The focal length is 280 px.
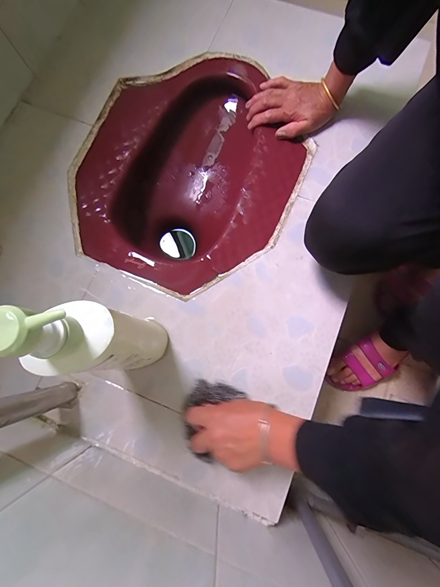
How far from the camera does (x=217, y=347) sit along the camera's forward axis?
1.419 feet

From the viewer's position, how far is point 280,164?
506 mm

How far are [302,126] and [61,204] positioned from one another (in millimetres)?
450

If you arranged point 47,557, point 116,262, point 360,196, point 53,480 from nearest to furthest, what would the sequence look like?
point 47,557 < point 53,480 < point 360,196 < point 116,262

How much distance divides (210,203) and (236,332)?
304 millimetres

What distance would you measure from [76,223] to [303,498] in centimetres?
60.7

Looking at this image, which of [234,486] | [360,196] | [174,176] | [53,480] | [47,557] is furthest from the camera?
[174,176]

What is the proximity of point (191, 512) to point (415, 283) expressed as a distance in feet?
1.879

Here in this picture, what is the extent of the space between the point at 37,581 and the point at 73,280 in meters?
0.362

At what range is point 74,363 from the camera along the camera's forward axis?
0.227 metres

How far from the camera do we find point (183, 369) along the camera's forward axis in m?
0.428

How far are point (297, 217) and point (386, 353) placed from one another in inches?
12.91

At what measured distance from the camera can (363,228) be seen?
0.347 m

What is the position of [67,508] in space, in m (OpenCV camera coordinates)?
(-0.150, 0.211, 0.274)

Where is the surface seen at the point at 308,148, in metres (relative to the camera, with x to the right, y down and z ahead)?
(0.161, -0.265, 0.510)

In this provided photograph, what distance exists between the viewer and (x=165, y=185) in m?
0.600

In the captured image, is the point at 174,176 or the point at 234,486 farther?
the point at 174,176

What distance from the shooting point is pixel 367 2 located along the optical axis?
0.361 meters

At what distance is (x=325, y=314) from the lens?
0.443 metres

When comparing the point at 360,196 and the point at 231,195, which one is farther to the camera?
the point at 231,195

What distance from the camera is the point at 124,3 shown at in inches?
29.49

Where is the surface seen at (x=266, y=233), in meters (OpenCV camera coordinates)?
(0.080, -0.102, 0.479)

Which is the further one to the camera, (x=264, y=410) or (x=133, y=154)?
(x=133, y=154)
